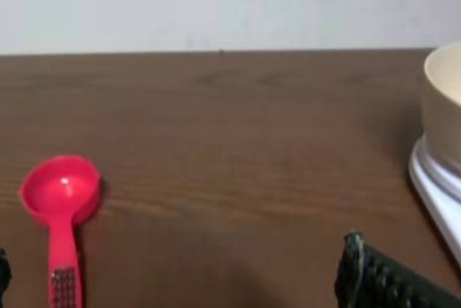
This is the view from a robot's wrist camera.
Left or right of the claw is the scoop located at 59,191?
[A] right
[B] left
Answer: B
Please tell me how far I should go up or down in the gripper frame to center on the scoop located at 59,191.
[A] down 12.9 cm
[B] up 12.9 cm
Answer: A
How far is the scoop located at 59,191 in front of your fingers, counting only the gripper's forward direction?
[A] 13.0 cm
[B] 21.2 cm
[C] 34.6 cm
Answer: B
